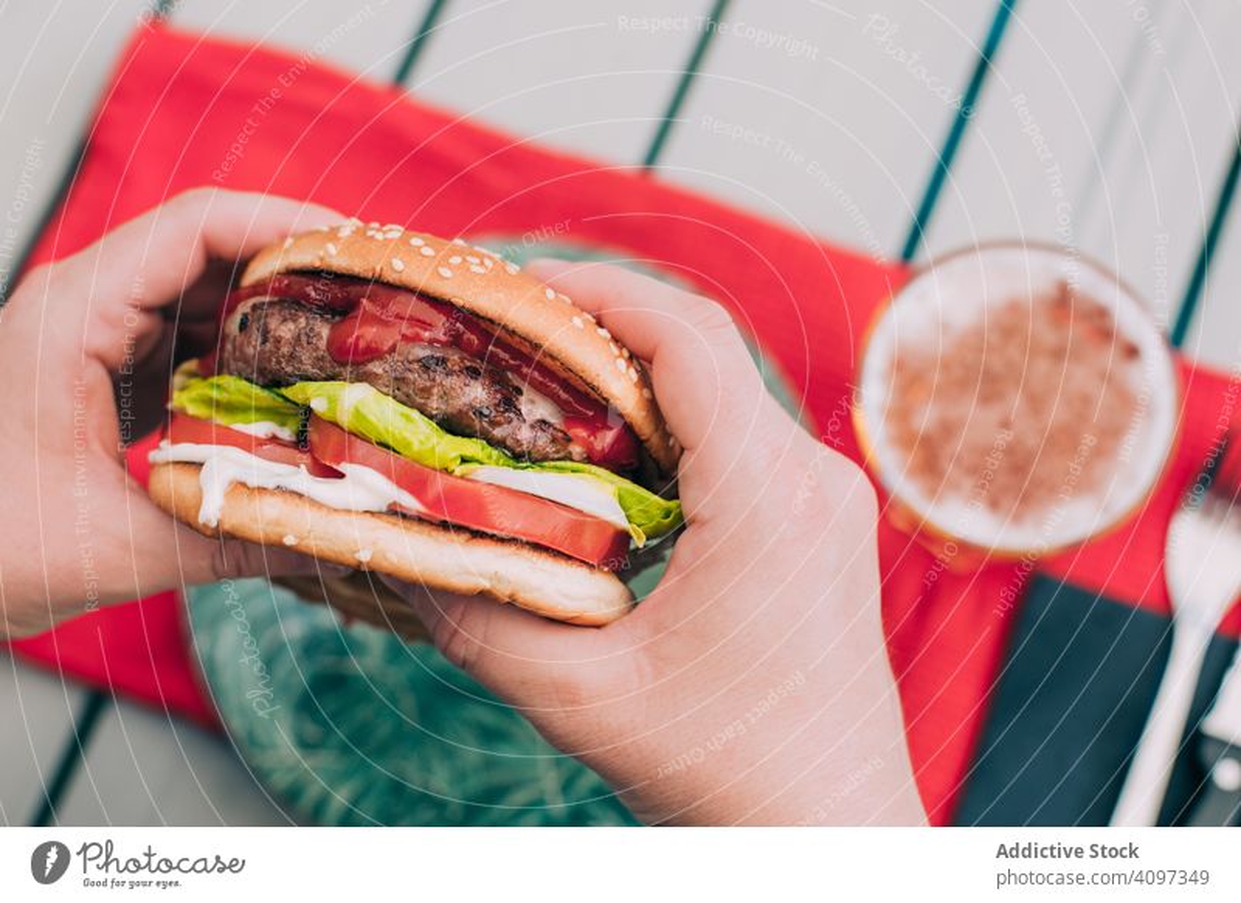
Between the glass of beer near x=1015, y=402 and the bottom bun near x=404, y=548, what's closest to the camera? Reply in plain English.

Between the glass of beer near x=1015, y=402 and the bottom bun near x=404, y=548, the one more in the foreground is the bottom bun.

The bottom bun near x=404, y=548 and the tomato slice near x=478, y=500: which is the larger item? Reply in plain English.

Taking the bottom bun near x=404, y=548 and the tomato slice near x=478, y=500 at their real sizes, the bigger is the bottom bun.

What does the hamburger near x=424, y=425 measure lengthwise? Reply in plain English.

The estimate for the length of the hamburger near x=424, y=425 is 11 cm.

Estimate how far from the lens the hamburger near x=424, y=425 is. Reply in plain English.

The scene depth at the hamburger near x=424, y=425 is 26 cm.

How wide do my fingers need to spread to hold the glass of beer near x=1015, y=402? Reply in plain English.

For the glass of beer near x=1015, y=402, the width is 8 cm.

